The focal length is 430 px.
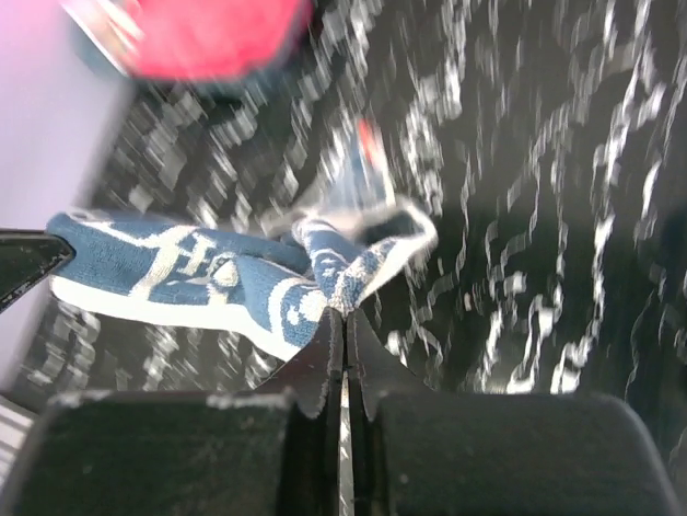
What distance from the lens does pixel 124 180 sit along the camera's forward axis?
0.649 meters

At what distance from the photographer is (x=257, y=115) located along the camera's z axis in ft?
1.992

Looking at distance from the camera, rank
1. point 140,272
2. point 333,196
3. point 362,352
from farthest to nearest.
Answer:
1. point 333,196
2. point 140,272
3. point 362,352

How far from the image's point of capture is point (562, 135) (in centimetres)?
47.5

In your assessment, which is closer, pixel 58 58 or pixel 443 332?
pixel 443 332

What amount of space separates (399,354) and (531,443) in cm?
44.6

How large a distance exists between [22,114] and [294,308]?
25.03 inches

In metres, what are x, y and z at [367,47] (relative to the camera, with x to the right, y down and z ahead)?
(0.032, -0.286, 0.583)

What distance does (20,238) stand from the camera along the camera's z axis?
21.0 cm

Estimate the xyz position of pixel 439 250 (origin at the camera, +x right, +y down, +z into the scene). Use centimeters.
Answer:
(10.8, -0.9, 48.3)

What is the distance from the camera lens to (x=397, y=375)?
8.8 centimetres

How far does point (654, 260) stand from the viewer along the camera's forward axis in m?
0.417

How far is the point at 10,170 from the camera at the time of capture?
0.608 metres

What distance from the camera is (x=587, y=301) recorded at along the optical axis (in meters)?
0.425

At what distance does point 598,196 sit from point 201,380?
501 millimetres

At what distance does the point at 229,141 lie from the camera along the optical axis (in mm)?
610

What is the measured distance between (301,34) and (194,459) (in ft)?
2.236

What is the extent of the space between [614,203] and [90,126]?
2.488ft

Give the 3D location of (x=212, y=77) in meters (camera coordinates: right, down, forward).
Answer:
(-0.184, -0.254, 0.604)

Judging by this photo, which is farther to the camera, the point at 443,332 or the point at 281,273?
the point at 443,332

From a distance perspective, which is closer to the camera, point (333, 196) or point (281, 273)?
point (281, 273)

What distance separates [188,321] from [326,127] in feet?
1.298

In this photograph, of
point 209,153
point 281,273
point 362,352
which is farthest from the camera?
point 209,153
